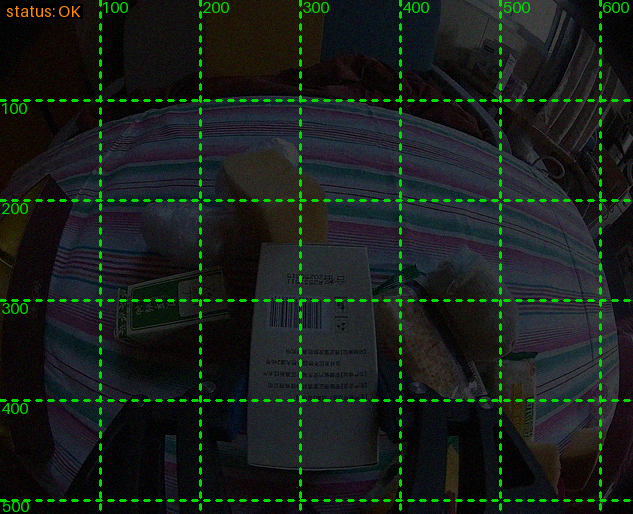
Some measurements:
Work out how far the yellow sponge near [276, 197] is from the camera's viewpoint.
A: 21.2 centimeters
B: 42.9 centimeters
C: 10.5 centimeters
C
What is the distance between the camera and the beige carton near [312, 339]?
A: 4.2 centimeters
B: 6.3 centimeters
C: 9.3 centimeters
C
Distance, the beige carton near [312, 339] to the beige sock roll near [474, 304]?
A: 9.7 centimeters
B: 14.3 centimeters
A
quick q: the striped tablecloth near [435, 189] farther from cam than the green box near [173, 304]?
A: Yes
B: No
A
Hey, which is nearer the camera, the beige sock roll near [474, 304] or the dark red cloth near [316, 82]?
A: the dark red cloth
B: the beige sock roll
B
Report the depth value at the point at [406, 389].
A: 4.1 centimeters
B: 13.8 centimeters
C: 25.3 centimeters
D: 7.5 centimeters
D
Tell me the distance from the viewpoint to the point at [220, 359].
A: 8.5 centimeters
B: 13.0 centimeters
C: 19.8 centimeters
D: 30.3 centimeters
B
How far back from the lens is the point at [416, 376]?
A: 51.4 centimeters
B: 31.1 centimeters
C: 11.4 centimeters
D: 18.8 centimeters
C
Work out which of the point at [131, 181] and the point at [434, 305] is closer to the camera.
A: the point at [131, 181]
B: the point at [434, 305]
B
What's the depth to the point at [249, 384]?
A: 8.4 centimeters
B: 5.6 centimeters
A
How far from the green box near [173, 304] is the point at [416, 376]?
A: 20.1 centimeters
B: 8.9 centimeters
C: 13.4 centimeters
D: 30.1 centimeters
C
